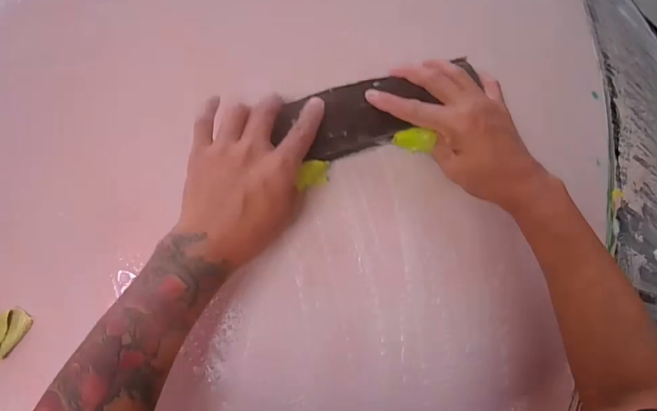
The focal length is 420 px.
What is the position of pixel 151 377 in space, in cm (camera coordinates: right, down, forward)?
(-12.2, 11.6, 25.2)

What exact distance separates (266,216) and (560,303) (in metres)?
0.251

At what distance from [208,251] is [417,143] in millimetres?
196

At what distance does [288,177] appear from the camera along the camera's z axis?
0.308 m

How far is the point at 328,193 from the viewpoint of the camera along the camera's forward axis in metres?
0.363

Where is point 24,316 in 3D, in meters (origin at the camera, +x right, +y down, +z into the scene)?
(-0.313, 0.104, 0.337)

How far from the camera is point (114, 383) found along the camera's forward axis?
23.1cm

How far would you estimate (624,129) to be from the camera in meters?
0.458

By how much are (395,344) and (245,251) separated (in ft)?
0.504

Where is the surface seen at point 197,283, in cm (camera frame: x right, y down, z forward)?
(-9.1, 5.3, 27.8)

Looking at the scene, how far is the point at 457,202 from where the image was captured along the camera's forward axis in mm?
372

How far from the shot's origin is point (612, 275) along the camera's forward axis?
27.8cm

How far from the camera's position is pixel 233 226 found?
292 mm

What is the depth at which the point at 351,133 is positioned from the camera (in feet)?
1.181

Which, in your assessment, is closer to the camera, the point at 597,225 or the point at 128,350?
the point at 128,350

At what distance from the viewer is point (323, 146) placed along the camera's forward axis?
35.3 centimetres

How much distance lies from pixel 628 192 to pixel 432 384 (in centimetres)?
36.1

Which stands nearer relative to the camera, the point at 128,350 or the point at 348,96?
the point at 128,350

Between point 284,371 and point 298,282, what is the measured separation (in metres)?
0.078

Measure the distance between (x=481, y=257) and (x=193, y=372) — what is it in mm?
281
